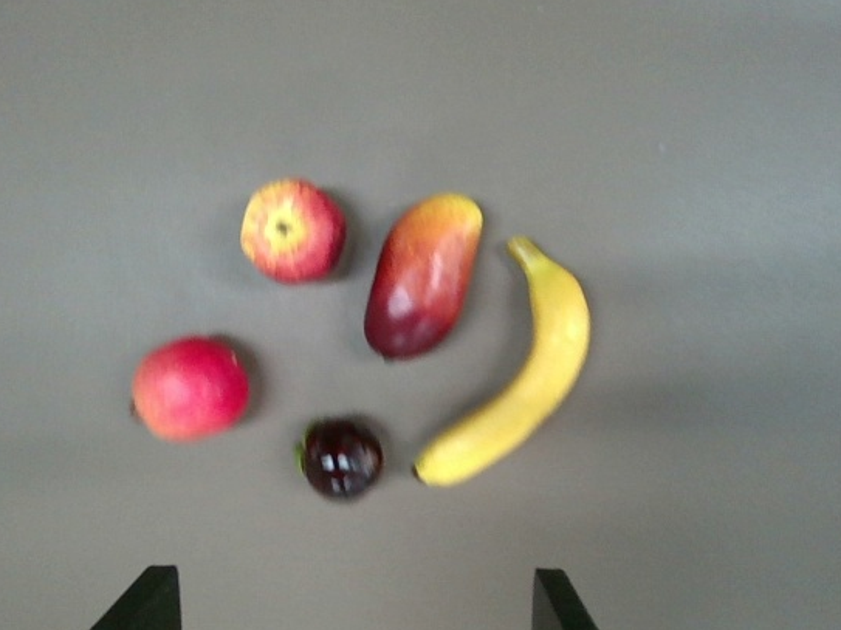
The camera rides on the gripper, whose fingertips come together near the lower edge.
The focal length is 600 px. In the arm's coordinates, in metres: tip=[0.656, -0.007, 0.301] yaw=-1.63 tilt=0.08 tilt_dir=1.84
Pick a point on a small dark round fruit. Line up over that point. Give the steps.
Small dark round fruit: pixel (338, 451)
Going straight down, the gripper lands at: (411, 408)
Error right in the picture ≈ -0.050 m
Error up in the picture ≈ -0.022 m
Picture right, in the arm's axes = (cos(yaw), sin(yaw)) = (cos(-1.63), sin(-1.63)) = (-0.059, -0.998)
Picture up, in the arm's axes = (-sin(yaw), cos(yaw)) = (0.998, -0.059)
Move = error right * picture right + error up * picture up = -0.050 * (-0.059, -0.998) + (-0.022) * (0.998, -0.059) = (-0.019, 0.051) m
New position = tip + move = (0.656, -0.007) + (-0.019, 0.051) = (0.637, 0.044) m
Length of the move = sqrt((-0.019)^2 + 0.051^2) = 0.054 m
Lined up before the move (within 0.02 m)? 0.054 >= 0.02, so no
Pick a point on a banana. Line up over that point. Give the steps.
Banana: pixel (504, 421)
Going straight down, the gripper lands at: (411, 408)
Error right in the picture ≈ 0.067 m
Error up in the picture ≈ -0.004 m
Picture right, in the arm's axes = (cos(yaw), sin(yaw)) = (cos(-1.63), sin(-1.63)) = (-0.059, -0.998)
Picture up, in the arm's axes = (-sin(yaw), cos(yaw)) = (0.998, -0.059)
Move = error right * picture right + error up * picture up = 0.067 * (-0.059, -0.998) + (-0.004) * (0.998, -0.059) = (-0.008, -0.067) m
New position = tip + move = (0.656, -0.007) + (-0.008, -0.067) = (0.648, -0.074) m
Length of the move = sqrt((-0.008)^2 + (-0.067)^2) = 0.067 m
Lined up before the move (within 0.02 m)? 0.067 >= 0.02, so no
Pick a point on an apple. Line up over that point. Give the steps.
Apple: pixel (293, 228)
Going straight down, the gripper lands at: (411, 408)
Error right in the picture ≈ -0.072 m
Error up in the picture ≈ 0.131 m
Picture right, in the arm's axes = (cos(yaw), sin(yaw)) = (cos(-1.63), sin(-1.63)) = (-0.059, -0.998)
Picture up, in the arm's axes = (-sin(yaw), cos(yaw)) = (0.998, -0.059)
Move = error right * picture right + error up * picture up = -0.072 * (-0.059, -0.998) + 0.131 * (0.998, -0.059) = (0.135, 0.064) m
New position = tip + move = (0.656, -0.007) + (0.135, 0.064) = (0.791, 0.057) m
Length of the move = sqrt(0.135^2 + 0.064^2) = 0.149 m
Lined up before the move (within 0.02 m)? 0.149 >= 0.02, so no
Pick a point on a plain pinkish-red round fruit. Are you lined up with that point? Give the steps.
Plain pinkish-red round fruit: pixel (191, 389)
Going straight down, the gripper lands at: (411, 408)
Error right in the picture ≈ -0.148 m
Error up in the picture ≈ 0.025 m
Picture right, in the arm's axes = (cos(yaw), sin(yaw)) = (cos(-1.63), sin(-1.63)) = (-0.059, -0.998)
Picture up, in the arm's axes = (-sin(yaw), cos(yaw)) = (0.998, -0.059)
Move = error right * picture right + error up * picture up = -0.148 * (-0.059, -0.998) + 0.025 * (0.998, -0.059) = (0.034, 0.146) m
New position = tip + move = (0.656, -0.007) + (0.034, 0.146) = (0.690, 0.139) m
Length of the move = sqrt(0.034^2 + 0.146^2) = 0.150 m
Lined up (within 0.02 m)? 0.150 >= 0.02, so no
